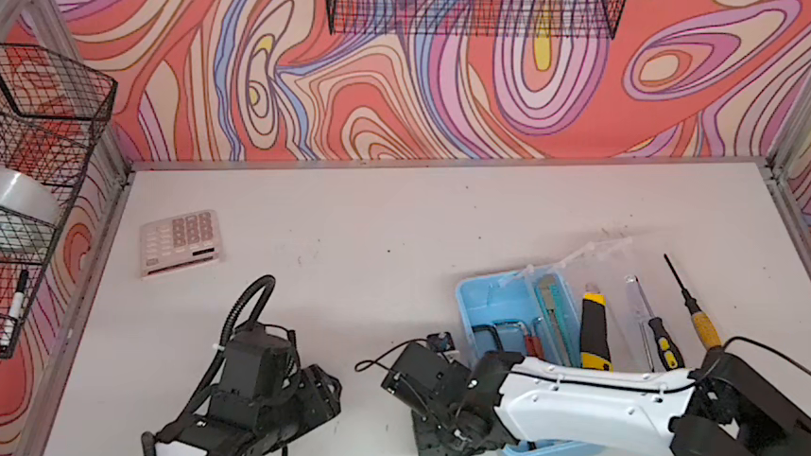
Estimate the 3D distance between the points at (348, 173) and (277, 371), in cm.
62.0
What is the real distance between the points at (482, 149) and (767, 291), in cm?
52.6
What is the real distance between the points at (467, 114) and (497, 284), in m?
0.35
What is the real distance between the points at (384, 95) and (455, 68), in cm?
12.9
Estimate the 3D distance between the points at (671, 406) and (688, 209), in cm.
73.3
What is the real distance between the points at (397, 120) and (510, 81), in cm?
20.7
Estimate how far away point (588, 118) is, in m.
1.22
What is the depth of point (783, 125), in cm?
123.2
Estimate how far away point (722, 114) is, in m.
1.22
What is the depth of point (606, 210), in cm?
118.0
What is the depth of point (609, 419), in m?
0.55
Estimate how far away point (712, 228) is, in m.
1.16
